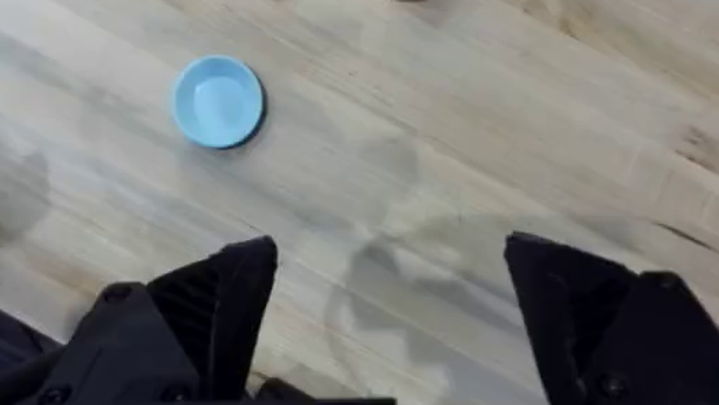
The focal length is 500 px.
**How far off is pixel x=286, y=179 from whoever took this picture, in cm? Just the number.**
44.3

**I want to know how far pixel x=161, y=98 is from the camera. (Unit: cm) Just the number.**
45.5

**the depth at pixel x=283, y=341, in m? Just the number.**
0.443

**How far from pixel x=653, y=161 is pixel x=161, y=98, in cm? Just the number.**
42.9

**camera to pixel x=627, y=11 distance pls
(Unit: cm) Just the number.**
41.4

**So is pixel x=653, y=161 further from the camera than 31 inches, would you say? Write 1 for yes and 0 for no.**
0

